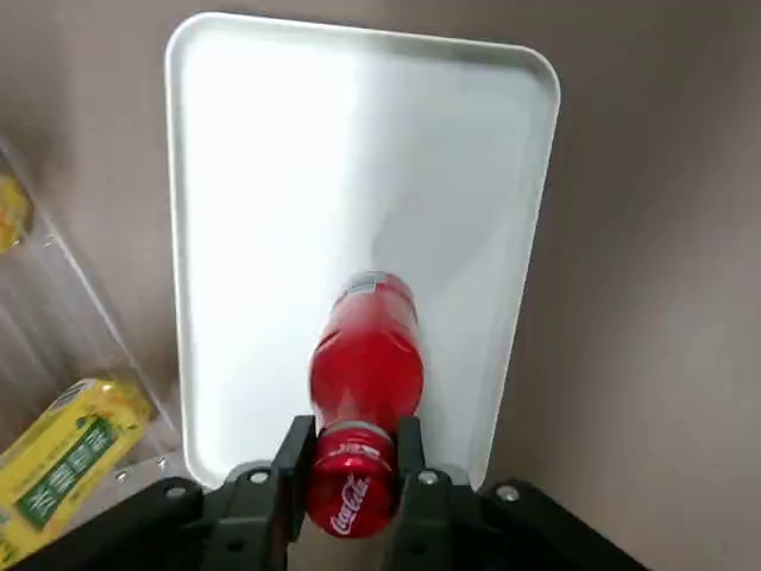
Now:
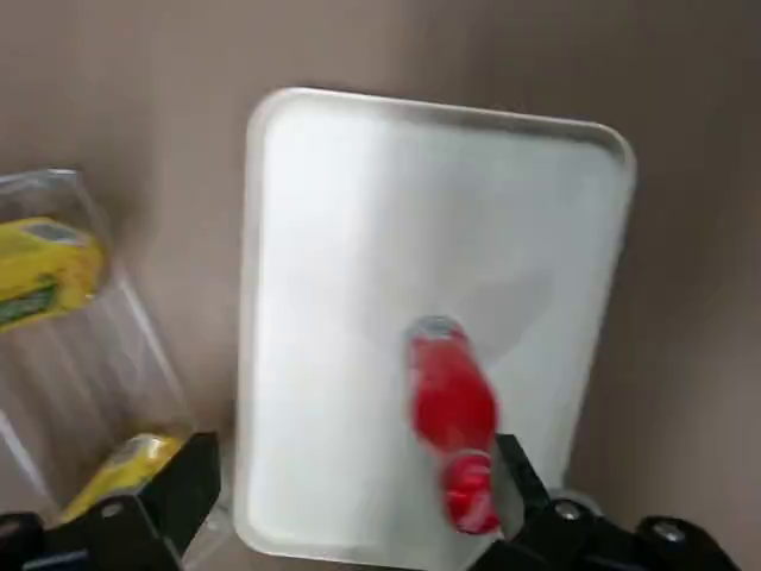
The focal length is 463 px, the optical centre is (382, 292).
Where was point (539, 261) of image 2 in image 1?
[471, 193]
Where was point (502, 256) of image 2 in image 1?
[433, 189]
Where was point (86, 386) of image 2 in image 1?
[24, 334]
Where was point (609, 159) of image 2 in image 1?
[535, 85]
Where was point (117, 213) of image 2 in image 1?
[35, 154]
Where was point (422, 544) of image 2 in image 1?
hidden
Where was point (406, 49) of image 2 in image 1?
out of view
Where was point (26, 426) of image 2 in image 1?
out of view
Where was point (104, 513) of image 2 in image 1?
on the gripper
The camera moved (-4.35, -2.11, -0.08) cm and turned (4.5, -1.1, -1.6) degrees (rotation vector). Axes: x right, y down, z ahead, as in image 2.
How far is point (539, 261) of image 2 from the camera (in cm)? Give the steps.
Match in image 1: (471, 193)
Lens distortion: small
With the camera's turn undone = (471, 193) rotated by (-4.5, 1.1, 1.6) degrees = (481, 233)
Shift in x = 481 - 539 = -58 px
Pixels from centre = 481 - 382 = 99 px
Depth = (focal length * move right - pixels from centre * move ahead) / shift = (463 * (-4.35) - 99 * (-0.08)) / (-58) = (-2014.05 - (-7.92)) / (-58) = -2006.13 / (-58) = 34.6 cm
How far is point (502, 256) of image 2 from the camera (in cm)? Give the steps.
Match in image 1: (433, 189)
Lens distortion: small
With the camera's turn undone = (433, 189) rotated by (-4.5, 1.1, 1.6) degrees = (444, 228)
Shift in x = 444 - 502 = -58 px
Pixels from centre = 444 - 382 = 62 px
Depth = (focal length * move right - pixels from centre * move ahead) / shift = (463 * (-4.35) - 62 * (-0.08)) / (-58) = (-2014.05 - (-4.96)) / (-58) = -2009.09 / (-58) = 34.6 cm
